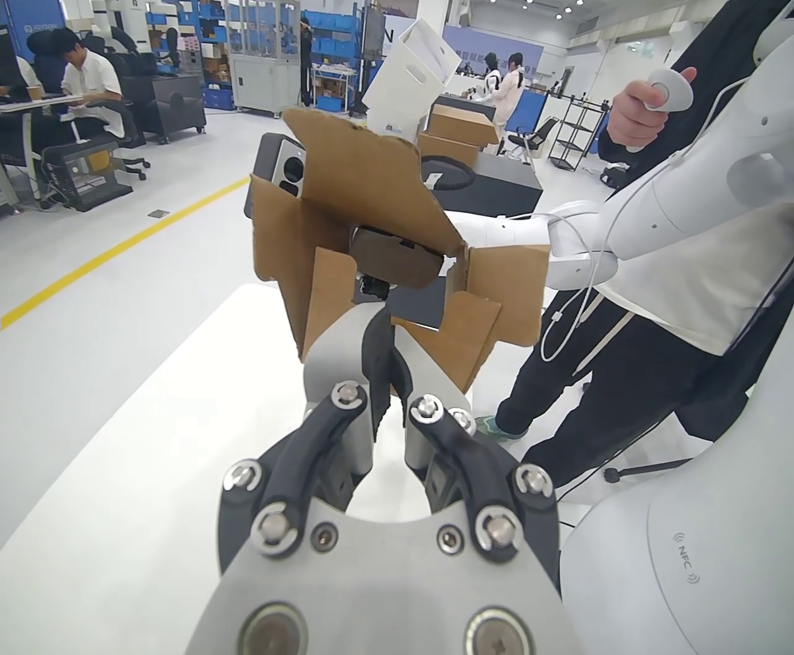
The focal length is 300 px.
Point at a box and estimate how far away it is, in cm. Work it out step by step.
Pixel: (453, 123)
Opposite edges: (430, 117), (496, 134)
Size in pixels = √((496 − 430)² + (134 − 117)²) = 68 px
Actual size ≈ 22.7 cm
Distance from the camera = focal length × actual size / size in pixels = 300 × 22.7 / 68 = 100.1 cm
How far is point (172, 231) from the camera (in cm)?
205.9
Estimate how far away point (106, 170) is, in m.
2.237
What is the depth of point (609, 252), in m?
0.379
